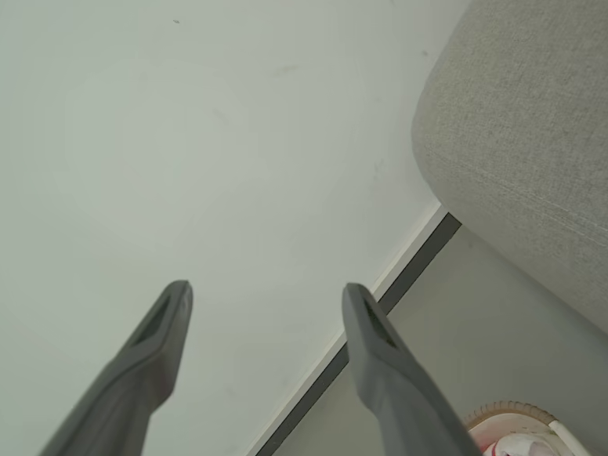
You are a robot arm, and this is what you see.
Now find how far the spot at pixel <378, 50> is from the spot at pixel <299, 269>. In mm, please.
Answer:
390 millimetres
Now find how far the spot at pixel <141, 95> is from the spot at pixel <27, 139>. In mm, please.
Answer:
191 millimetres
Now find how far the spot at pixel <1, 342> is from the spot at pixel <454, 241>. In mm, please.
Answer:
919 millimetres
